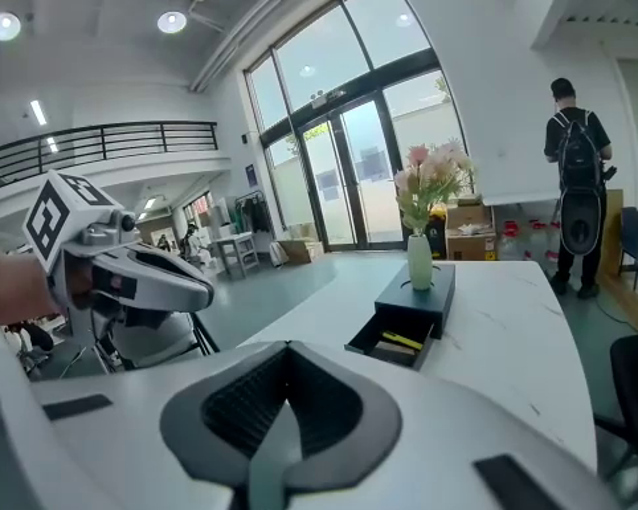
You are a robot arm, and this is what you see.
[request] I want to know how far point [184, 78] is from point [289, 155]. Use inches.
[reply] 139.9 in
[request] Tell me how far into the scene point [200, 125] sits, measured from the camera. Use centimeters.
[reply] 369.5 cm
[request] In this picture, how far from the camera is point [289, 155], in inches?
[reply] 143.2 in
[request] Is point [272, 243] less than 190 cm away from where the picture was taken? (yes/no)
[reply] no
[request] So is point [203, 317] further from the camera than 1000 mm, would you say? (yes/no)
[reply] yes
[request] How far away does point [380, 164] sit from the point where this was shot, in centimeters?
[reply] 288.3 cm
